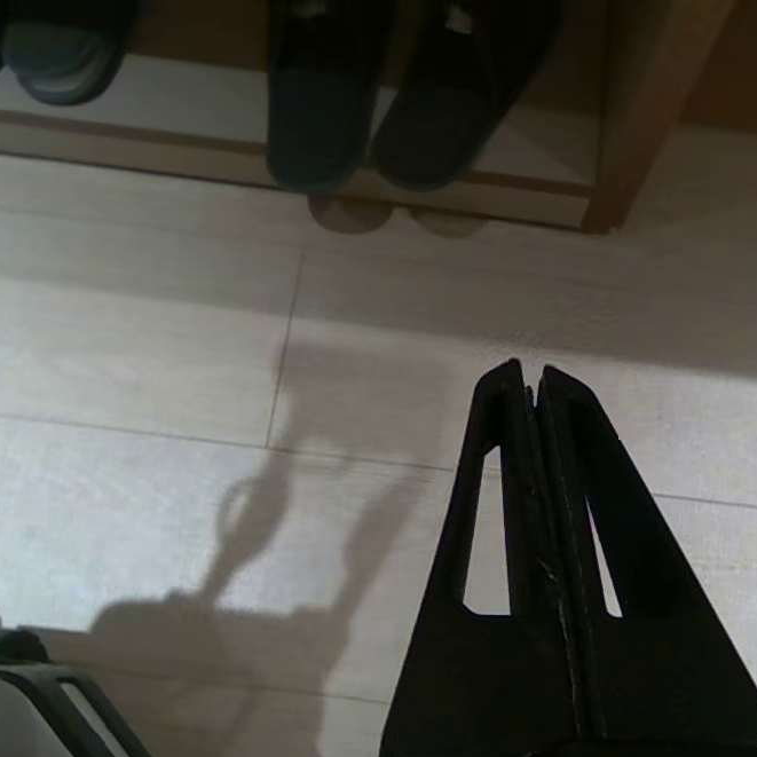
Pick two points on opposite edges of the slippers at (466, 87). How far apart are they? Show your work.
True size ≈ 9.9 cm
Edges: (409, 65), (512, 106)
Apparent size = √((512 − 409)² + (106 − 65)²) = 111 px
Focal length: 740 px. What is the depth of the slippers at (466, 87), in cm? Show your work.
Depth = focal length × true size ÷ apparent size = 740 × 9.9 ÷ 111 = 66.0 cm
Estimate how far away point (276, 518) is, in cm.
63.8
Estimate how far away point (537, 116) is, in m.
0.663
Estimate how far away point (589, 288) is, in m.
0.712
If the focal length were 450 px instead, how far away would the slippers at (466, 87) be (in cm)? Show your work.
Depth = focal length × true size ÷ apparent size = 450 × 9.9 ÷ 111 = 40.1 cm
